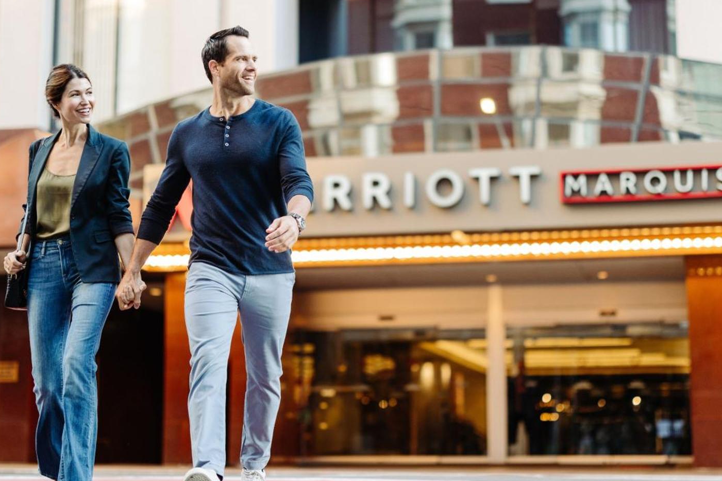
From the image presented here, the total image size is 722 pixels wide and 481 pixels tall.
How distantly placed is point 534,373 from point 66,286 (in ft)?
44.5

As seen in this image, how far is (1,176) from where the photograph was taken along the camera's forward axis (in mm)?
16702

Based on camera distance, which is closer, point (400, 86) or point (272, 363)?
point (272, 363)

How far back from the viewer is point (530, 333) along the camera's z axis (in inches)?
731

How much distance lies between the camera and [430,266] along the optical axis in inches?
702

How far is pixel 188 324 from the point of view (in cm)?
534

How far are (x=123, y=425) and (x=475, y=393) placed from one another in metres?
6.55

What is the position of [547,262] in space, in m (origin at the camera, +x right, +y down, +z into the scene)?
(2.56, 0.30, 17.52)

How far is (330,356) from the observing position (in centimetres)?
1923

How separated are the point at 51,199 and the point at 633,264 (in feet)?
42.1

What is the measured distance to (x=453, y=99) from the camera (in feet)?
51.7

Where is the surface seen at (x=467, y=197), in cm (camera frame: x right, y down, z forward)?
(124, -50, 1488)

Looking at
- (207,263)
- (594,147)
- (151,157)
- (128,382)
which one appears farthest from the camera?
(128,382)

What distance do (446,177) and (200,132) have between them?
9.53 metres

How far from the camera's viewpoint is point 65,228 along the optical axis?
5.56m

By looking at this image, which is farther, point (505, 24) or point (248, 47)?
point (505, 24)

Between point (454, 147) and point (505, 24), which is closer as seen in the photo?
point (454, 147)

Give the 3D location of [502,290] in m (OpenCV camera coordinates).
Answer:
(2.08, 0.74, 18.79)

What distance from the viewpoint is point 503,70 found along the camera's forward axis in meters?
15.7

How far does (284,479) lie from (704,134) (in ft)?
25.2

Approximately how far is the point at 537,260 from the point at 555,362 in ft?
6.44

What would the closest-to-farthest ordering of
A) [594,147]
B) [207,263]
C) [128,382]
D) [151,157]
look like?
[207,263] → [594,147] → [151,157] → [128,382]

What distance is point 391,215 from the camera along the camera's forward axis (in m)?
15.1
